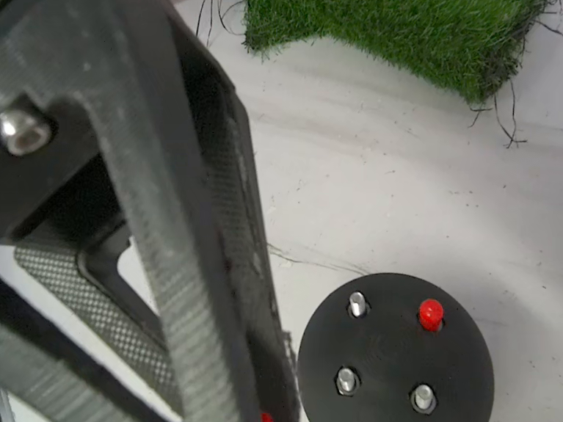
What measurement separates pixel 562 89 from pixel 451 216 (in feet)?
0.511

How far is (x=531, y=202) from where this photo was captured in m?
0.420

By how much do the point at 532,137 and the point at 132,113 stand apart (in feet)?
1.470

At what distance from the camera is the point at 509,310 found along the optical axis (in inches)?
15.09

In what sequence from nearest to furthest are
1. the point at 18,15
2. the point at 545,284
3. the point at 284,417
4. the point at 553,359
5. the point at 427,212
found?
the point at 18,15 < the point at 284,417 < the point at 553,359 < the point at 545,284 < the point at 427,212

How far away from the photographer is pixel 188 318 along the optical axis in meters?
0.071

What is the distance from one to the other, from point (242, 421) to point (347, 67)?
1.616 feet

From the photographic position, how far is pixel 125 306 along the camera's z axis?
4.32 inches

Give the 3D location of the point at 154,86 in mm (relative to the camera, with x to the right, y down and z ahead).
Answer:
(-19, -17, 72)

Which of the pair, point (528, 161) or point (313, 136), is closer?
point (528, 161)

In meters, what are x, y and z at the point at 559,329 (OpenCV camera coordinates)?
(0.200, 0.080, 0.370)

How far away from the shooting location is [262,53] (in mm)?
564

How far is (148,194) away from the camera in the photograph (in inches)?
2.75

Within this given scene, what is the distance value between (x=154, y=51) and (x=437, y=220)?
38.5 centimetres

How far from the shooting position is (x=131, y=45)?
6.9 centimetres

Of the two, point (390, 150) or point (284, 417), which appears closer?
point (284, 417)

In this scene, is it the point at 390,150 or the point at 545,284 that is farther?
the point at 390,150

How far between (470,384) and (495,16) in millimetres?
305

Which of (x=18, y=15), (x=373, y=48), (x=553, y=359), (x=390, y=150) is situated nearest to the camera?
(x=18, y=15)

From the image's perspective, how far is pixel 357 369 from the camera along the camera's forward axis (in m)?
0.272

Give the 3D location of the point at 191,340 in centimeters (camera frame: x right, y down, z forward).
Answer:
(-1.3, 1.8, 7.2)

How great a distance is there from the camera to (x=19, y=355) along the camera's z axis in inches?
2.89

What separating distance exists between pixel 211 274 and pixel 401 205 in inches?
15.15
